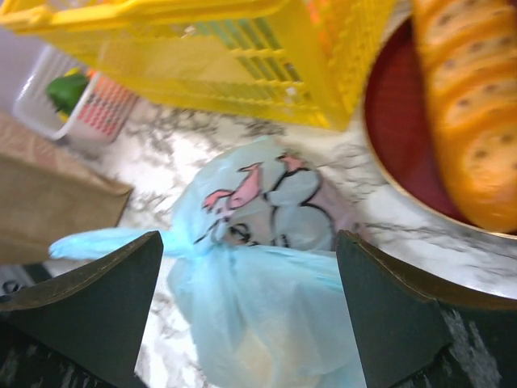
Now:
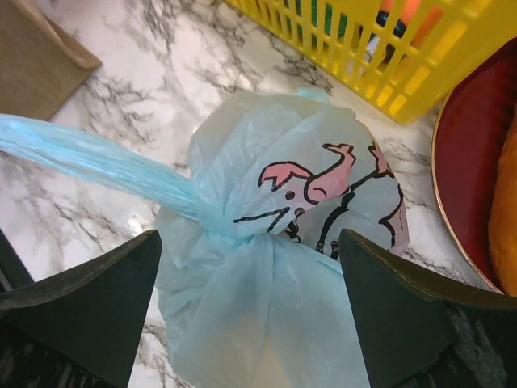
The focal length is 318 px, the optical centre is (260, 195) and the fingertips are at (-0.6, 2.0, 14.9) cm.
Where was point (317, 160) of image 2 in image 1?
[234, 181]
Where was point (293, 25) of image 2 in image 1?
[241, 104]
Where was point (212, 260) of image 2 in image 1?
[192, 276]
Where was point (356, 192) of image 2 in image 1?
[275, 191]
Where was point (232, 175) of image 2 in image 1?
[189, 215]
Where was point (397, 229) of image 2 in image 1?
[326, 207]
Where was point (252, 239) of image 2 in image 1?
[210, 251]
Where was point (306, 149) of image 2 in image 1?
[226, 177]
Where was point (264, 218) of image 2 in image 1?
[208, 233]
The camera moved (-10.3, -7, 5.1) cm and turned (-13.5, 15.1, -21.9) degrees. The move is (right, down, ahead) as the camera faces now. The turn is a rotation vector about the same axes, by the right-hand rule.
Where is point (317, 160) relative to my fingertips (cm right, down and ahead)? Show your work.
Same point in image 1: (234, 181)
Lens distortion: small
Corrected for the turn = (234, 181) rotated by (13.5, -15.1, 21.9) degrees = (168, 75)
Shift in x = 168 - 317 = -149 px
Pixels from centre = 168 - 260 = -92 px
Depth = (focal length * move right - pixels from centre * move ahead) / shift = (318 * (-10.3) - (-92) * 5.1) / (-149) = (-3275.4 - (-469.2)) / (-149) = -2806.2 / (-149) = 18.8 cm
Right of the camera = (x - centre x) * depth / focal length = (317 - 260) * 18.8 / 318 = 3.4 cm
Down from the camera = (y - centre y) * depth / focal length = (160 - 195) * 18.8 / 318 = -2.1 cm
Offset = (right, down, depth) - fingertips = (3.4, -2.1, 18.8) - (-0.6, 2.0, 14.9) = (4.0, -4.1, 3.9) cm
Between the fingers? no
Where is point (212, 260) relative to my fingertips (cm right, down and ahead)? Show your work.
Same point in image 1: (192, 276)
Lens distortion: small
Corrected for the turn = (192, 276) rotated by (13.5, -15.1, 21.9) degrees = (87, 155)
Shift in x = 87 - 212 = -125 px
Pixels from centre = 87 - 260 = -173 px
Depth = (focal length * move right - pixels from centre * move ahead) / shift = (318 * (-10.3) - (-173) * 5.1) / (-125) = (-3275.4 - (-882.3)) / (-125) = -2393.1 / (-125) = 19.1 cm
Right of the camera = (x - centre x) * depth / focal length = (212 - 260) * 19.1 / 318 = -2.9 cm
Down from the camera = (y - centre y) * depth / focal length = (260 - 195) * 19.1 / 318 = 3.9 cm
Offset = (right, down, depth) - fingertips = (-2.9, 3.9, 19.1) - (-0.6, 2.0, 14.9) = (-2.3, 1.9, 4.2) cm
Between the fingers? no
